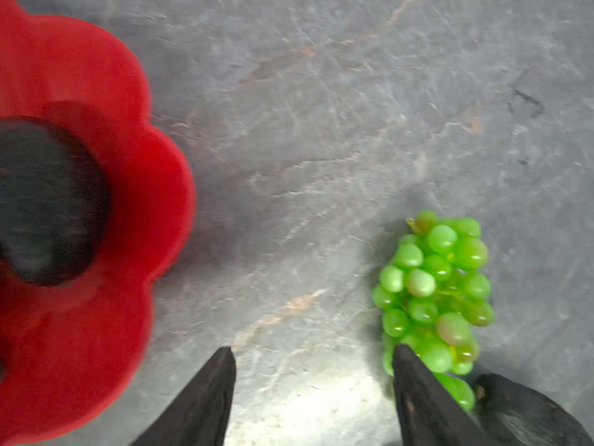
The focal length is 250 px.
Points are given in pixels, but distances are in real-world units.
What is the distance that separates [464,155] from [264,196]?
199mm

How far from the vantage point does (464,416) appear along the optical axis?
6.1cm

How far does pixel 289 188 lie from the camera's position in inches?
8.29

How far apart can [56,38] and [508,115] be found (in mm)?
383

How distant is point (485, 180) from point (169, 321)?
11.98 inches

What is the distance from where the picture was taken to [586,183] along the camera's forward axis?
0.262m

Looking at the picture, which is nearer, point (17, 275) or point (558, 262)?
point (17, 275)

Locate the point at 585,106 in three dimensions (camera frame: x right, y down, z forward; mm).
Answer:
(337, -126, 275)

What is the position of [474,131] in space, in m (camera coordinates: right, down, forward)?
(0.181, -0.087, 0.246)

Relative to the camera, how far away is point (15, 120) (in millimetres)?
139

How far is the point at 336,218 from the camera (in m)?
0.214

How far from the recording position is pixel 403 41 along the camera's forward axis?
246 mm

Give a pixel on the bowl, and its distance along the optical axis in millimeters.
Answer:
(132, 154), 171 millimeters

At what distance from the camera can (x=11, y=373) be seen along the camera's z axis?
157mm

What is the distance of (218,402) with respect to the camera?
8.3cm

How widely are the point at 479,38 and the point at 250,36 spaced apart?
0.246m

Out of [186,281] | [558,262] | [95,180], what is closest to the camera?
[95,180]

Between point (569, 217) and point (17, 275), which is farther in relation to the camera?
point (569, 217)
